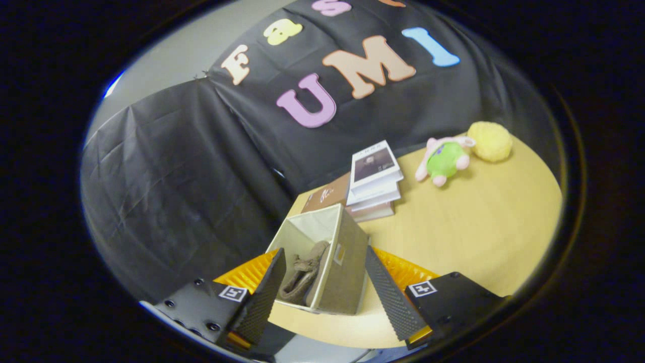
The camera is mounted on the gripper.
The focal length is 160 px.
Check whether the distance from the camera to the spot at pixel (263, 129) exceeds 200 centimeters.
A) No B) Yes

A

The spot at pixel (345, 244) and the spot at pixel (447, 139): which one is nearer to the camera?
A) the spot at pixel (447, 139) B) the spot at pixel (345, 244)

B

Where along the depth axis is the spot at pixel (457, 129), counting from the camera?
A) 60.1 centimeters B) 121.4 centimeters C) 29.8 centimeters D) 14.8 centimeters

A

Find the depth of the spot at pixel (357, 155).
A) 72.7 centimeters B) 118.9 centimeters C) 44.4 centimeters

A

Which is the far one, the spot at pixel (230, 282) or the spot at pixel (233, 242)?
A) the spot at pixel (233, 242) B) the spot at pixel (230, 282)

A

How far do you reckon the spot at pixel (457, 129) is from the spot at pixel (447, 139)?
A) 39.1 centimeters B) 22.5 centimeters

A

